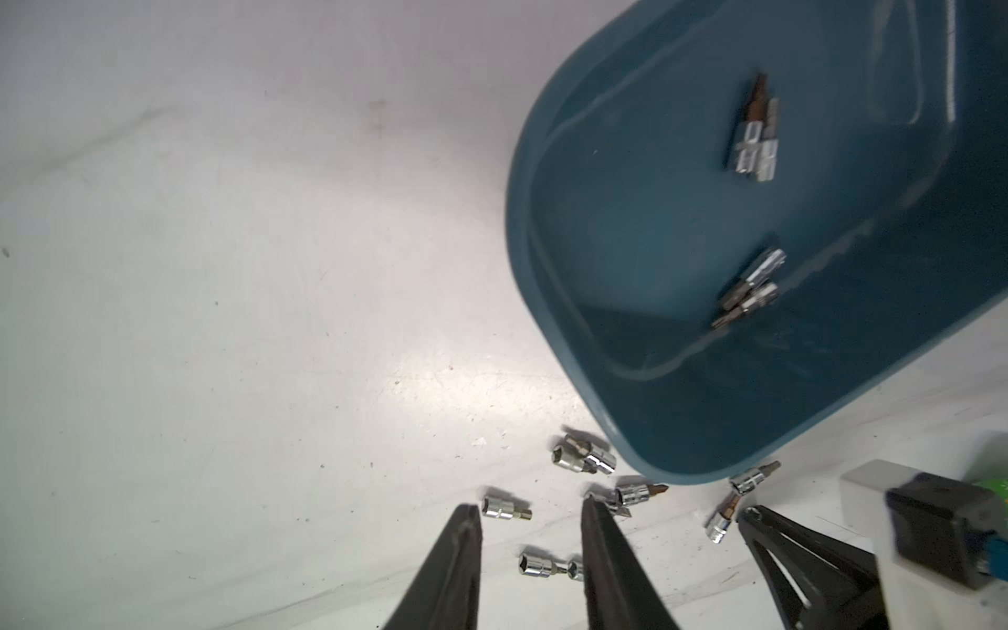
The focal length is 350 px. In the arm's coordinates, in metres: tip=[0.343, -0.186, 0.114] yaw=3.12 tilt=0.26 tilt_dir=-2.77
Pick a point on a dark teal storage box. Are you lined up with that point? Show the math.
Dark teal storage box: pixel (635, 228)
Spot straight below the gripper: (466, 347)
Error right in the image ~ 0.084 m
Error up in the image ~ 0.055 m
Image right, in the arm's axes = (cos(yaw), sin(yaw)) = (cos(3.12), sin(3.12)) = (-1.000, 0.022)
Image up, in the arm's axes = (-sin(yaw), cos(yaw)) = (-0.022, -1.000)
Move = error right * image right + error up * image up = 0.084 * (-1.000, 0.022) + 0.055 * (-0.022, -1.000) = (-0.085, -0.053) m
New position = tip + move = (0.343, -0.186) + (-0.085, -0.053) = (0.258, -0.239) m
Distance to move = sqrt((-0.085)**2 + (-0.053)**2) = 0.100 m
Lined up (within 0.02 m)? 0.100 >= 0.02, so no
